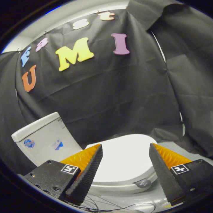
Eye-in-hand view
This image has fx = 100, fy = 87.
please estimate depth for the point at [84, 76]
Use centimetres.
The camera is 88.3 cm from the point at [84, 76].

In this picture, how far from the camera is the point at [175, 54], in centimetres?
It's roughly 47.4 cm from the lens.

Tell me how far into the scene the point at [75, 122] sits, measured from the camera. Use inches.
Close to 41.1 in.

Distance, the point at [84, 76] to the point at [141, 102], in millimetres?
They're about 650 mm apart.

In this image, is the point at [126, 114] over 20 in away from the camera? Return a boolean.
True

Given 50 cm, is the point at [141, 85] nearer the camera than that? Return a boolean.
False

